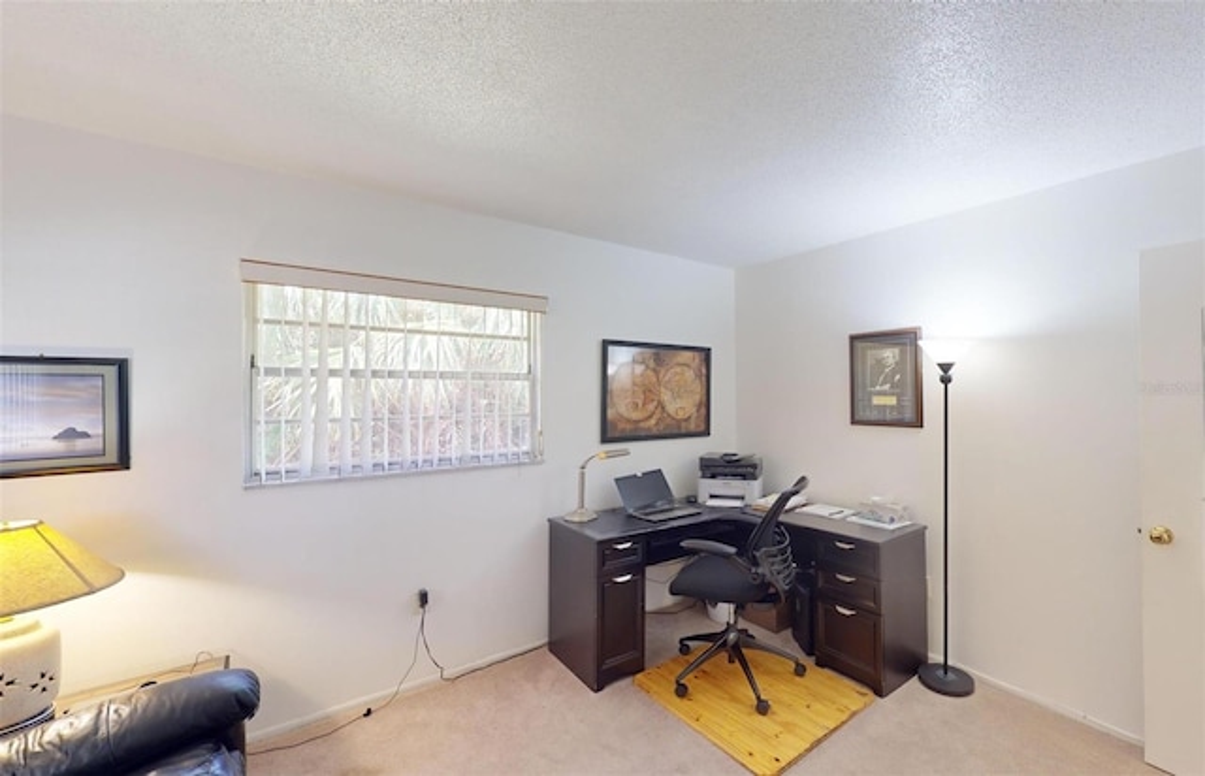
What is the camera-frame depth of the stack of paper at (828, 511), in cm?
302.4
